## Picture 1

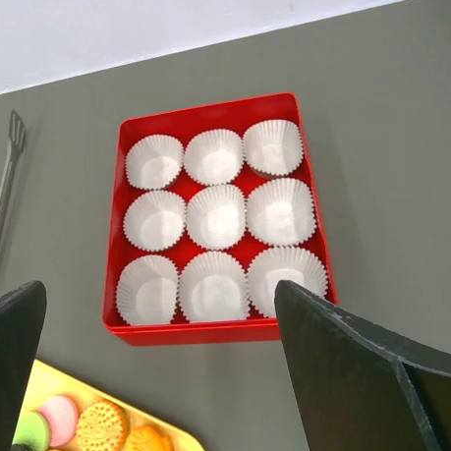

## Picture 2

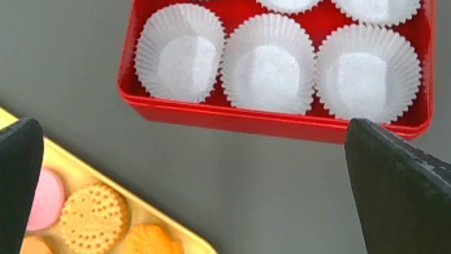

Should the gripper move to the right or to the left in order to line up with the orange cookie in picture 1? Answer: left
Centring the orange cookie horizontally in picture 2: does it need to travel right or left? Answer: right
